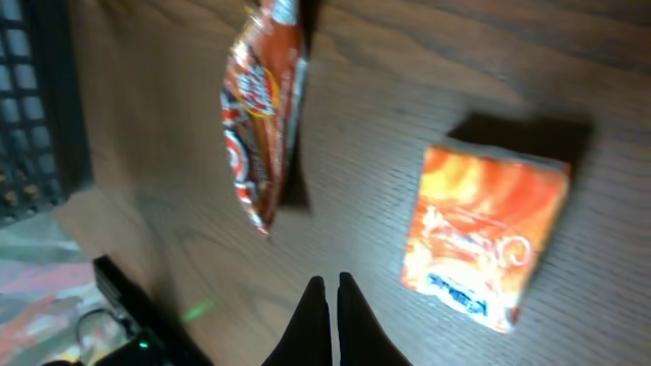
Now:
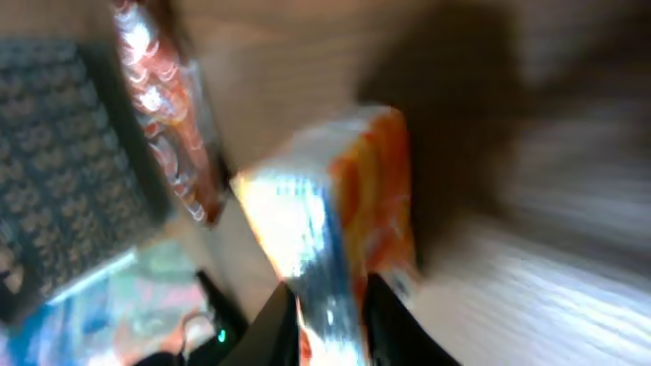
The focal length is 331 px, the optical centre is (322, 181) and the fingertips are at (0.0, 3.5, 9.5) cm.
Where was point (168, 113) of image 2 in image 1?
[259, 102]
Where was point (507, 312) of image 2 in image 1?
out of view
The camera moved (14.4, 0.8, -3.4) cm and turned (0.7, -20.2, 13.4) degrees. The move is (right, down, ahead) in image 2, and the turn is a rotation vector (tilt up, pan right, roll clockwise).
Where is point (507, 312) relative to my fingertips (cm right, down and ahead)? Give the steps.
In image 1: out of view, so can't triangulate
Depth by eye ~ 9.6 cm
Right of the camera = (x - centre x) * depth / focal length = (507 - 322) * 9.6 / 331 = 5.4 cm
Down from the camera = (y - centre y) * depth / focal length = (312 - 181) * 9.6 / 331 = 3.8 cm
Offset = (right, down, depth) - fingertips = (5.4, 3.8, 9.6) - (0.0, 3.5, 9.5) = (5.4, 0.3, 0.1) cm
Between the fingers? no
